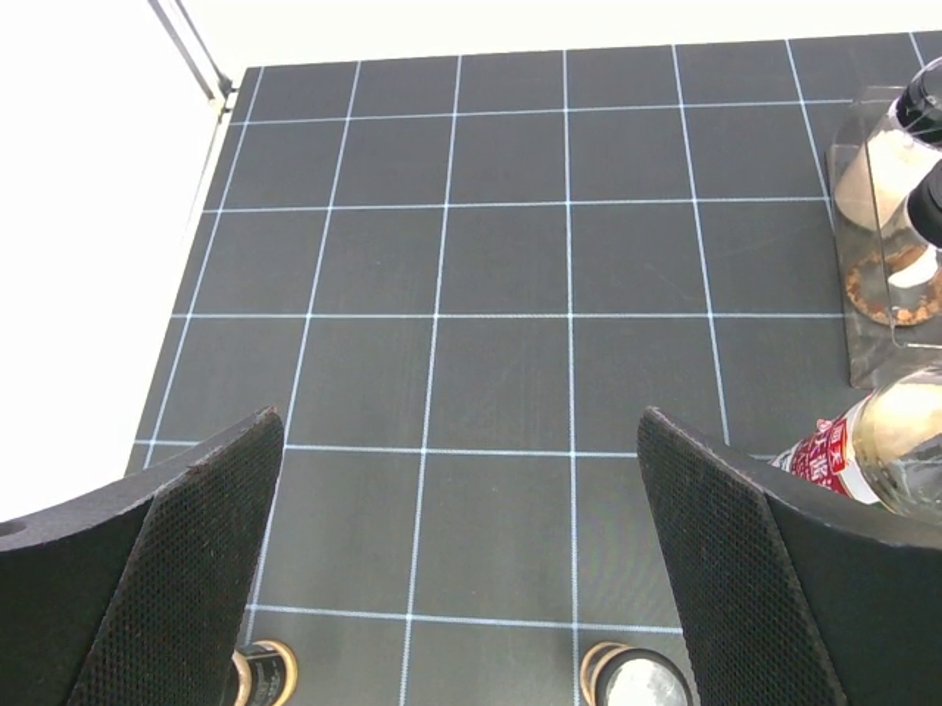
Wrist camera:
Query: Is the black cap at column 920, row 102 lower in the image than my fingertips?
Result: No.
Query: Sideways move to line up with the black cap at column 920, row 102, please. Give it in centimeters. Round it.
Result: Roughly 29 centimeters to the right for the black cap at column 920, row 102.
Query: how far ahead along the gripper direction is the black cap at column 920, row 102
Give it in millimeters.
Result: Close to 270 millimeters.
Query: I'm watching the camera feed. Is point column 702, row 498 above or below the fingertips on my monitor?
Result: In the shot, point column 702, row 498 is below the fingertips.
